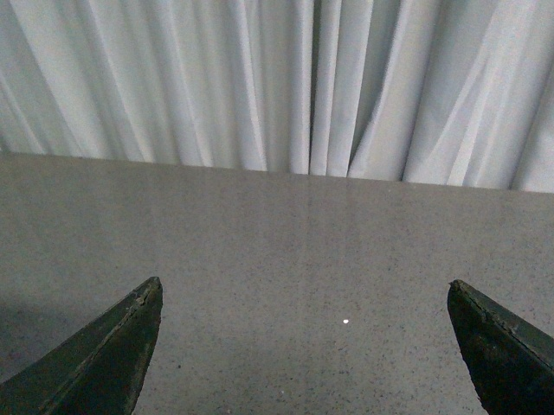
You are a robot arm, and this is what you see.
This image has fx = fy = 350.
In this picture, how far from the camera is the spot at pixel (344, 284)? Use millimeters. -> It's roughly 431 millimetres from the lens.
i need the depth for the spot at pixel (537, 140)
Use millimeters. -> Somewhere near 549 millimetres.
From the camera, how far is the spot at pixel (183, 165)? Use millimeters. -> Roughly 754 millimetres.
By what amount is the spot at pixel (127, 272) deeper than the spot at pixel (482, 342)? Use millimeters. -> Close to 376 millimetres.
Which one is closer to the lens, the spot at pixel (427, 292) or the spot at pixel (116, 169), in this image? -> The spot at pixel (427, 292) is closest.
